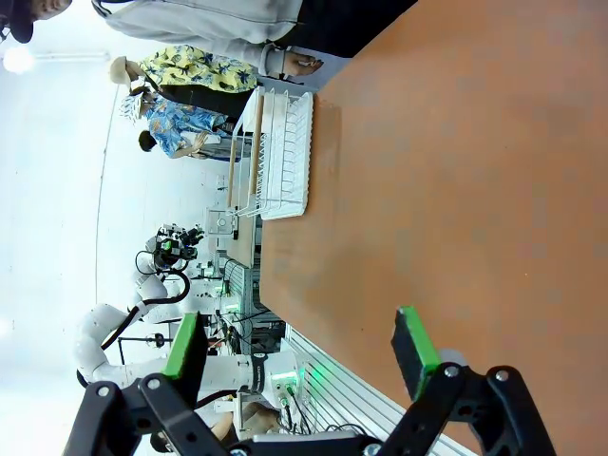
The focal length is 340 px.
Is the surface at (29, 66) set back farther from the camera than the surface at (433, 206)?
yes

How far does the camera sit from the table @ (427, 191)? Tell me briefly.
About 1.4 ft.

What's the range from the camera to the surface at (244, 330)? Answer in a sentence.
That's 6.8 ft.

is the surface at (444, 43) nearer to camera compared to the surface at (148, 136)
yes

